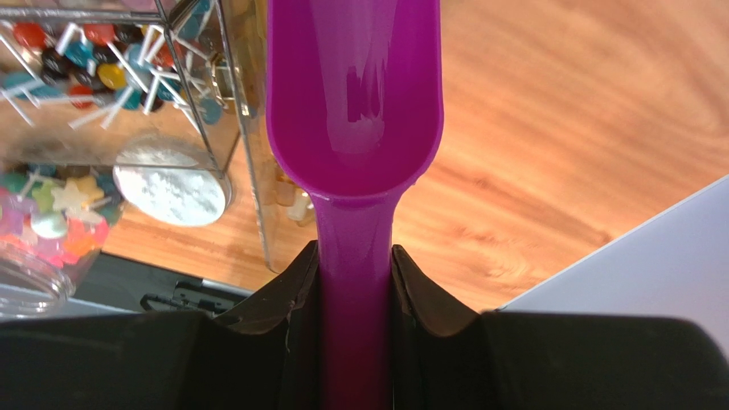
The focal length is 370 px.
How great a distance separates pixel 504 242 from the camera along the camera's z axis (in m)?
0.333

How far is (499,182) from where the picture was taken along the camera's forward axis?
279 millimetres

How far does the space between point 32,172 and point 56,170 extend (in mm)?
13

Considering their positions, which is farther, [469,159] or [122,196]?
[122,196]

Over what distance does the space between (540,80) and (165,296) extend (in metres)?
0.438

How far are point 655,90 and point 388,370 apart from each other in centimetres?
23.3

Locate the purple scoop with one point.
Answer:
(353, 86)

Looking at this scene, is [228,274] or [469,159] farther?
[228,274]

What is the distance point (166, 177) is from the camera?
27.6cm

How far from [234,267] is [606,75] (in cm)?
35.6

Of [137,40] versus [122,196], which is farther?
[122,196]

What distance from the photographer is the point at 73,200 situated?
0.840ft

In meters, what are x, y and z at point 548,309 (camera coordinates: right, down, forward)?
(0.221, 0.123, 0.427)

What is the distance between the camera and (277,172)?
28.1 cm

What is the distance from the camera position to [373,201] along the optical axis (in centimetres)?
9.5

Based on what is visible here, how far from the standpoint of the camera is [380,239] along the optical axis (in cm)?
10.1

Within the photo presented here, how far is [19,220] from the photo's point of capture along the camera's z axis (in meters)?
0.234

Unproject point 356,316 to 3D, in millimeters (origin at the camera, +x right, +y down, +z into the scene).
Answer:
(-1, 31, 102)
